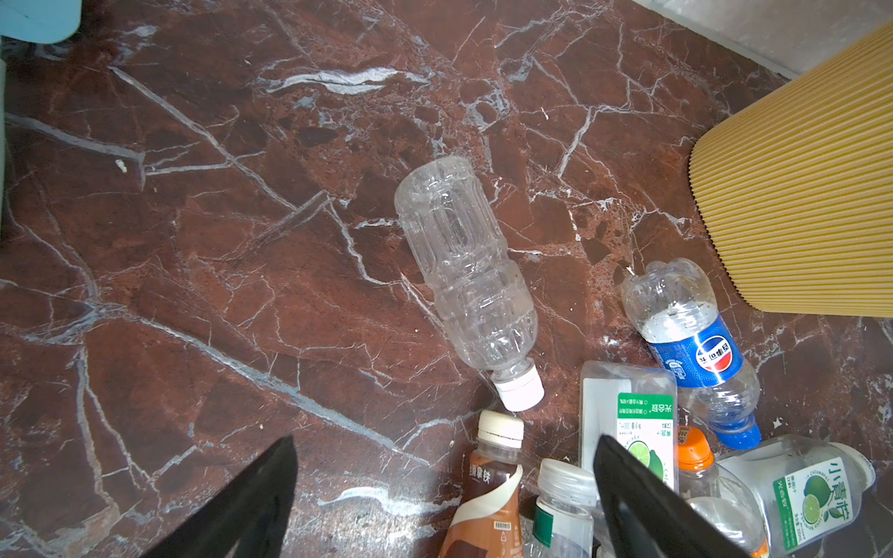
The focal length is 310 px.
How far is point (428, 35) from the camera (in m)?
0.270
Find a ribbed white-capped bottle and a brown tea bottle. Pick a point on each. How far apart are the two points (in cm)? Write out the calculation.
Ribbed white-capped bottle: at (466, 270), depth: about 19.6 cm
Brown tea bottle: at (487, 493), depth: about 20.5 cm
Difference in the image plane: about 13.7 cm
Depth difference = 20.5 - 19.6 = 0.9 cm
Total distance = sqrt(difference in the image plane^2 + depth difference^2) = sqrt(13.7^2 + 0.9^2) = 13.7 cm
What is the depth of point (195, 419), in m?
0.198
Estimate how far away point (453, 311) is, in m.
0.202
